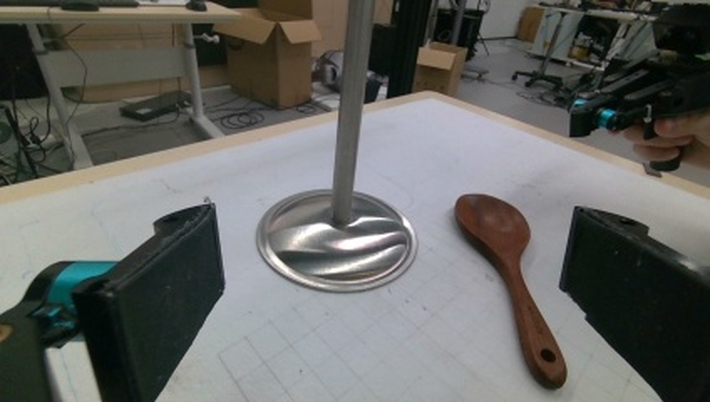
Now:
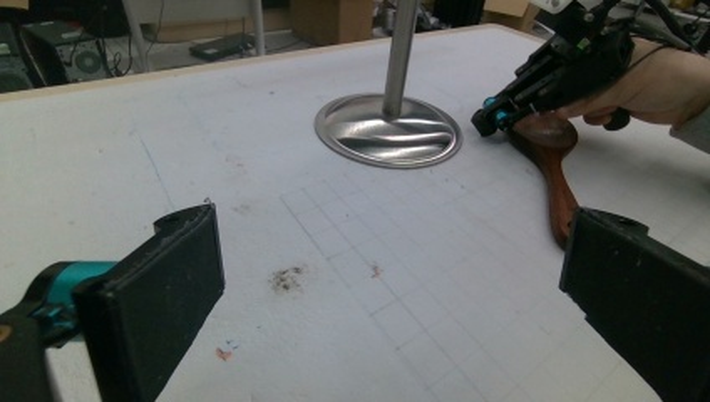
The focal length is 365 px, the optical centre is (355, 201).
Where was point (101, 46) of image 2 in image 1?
[11, 113]
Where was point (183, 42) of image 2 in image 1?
[113, 102]
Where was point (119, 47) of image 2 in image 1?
[35, 112]
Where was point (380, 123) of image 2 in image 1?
[330, 228]
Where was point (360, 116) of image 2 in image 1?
[308, 220]
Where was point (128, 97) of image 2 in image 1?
[25, 220]
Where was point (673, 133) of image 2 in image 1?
hidden
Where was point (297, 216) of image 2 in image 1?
[239, 383]
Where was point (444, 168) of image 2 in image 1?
[402, 284]
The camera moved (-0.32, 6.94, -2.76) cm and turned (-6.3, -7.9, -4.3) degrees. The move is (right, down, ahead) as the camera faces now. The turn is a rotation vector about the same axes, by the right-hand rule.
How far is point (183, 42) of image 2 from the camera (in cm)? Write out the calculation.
Match in image 1: (113, 102)
Lens distortion: small
With the camera's turn undone = (113, 102) rotated by (6.3, 7.9, 4.3) degrees = (181, 51)
Shift in y = 51 − 42 = 9 px, too small to triangulate
Depth by eye ≈ 221.7 cm
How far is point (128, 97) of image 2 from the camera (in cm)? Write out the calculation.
Match in image 1: (25, 220)
Lens distortion: small
With the camera's turn undone = (25, 220) rotated by (6.3, 7.9, 4.3) degrees = (107, 159)
Shift in y = 159 − 97 = 62 px
Pixels from centre = 159 − 201 = -42 px
Depth = (focal length × move down − pixels from centre × move ahead) ÷ shift = (365 × 6.94 − (-42) × (-2.76)) ÷ 62 = (2533.1 − 115.92) ÷ 62 = 2417.18 ÷ 62 = 39.0 cm
